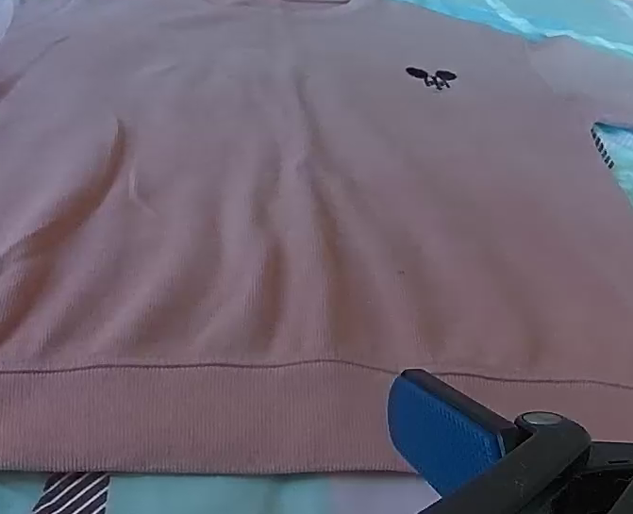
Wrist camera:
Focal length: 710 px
I need to know which is nearer the camera, point <0, 178> or point <36, 286>.
=> point <36, 286>
Is point <250, 293> set back farther from the camera than point <274, 455>?
=> yes
How far from the camera would you say point <122, 173> is?
=> 41.9 cm
Distance of point <579, 489> from the lens?
=> 9.5 cm
